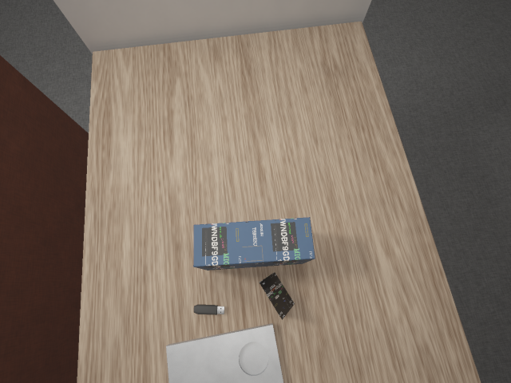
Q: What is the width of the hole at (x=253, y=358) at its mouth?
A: roughly 4.7 cm
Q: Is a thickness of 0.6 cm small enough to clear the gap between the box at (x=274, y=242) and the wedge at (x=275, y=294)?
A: yep
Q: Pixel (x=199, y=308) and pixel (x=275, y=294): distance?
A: roughly 13.3 cm
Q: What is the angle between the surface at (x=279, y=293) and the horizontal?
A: roughly 64°
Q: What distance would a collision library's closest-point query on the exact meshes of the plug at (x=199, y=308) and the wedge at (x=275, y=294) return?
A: roughly 7.0 cm
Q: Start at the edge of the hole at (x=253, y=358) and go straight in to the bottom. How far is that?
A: roughly 0.6 cm
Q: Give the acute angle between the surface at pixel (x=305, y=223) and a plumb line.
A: roughly 90°
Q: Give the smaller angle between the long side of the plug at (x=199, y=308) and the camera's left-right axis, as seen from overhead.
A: roughly 2°
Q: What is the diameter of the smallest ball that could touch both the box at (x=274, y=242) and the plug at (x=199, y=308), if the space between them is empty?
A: roughly 5.6 cm
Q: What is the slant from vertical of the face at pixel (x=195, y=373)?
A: roughly 90°
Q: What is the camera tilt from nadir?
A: roughly 18°
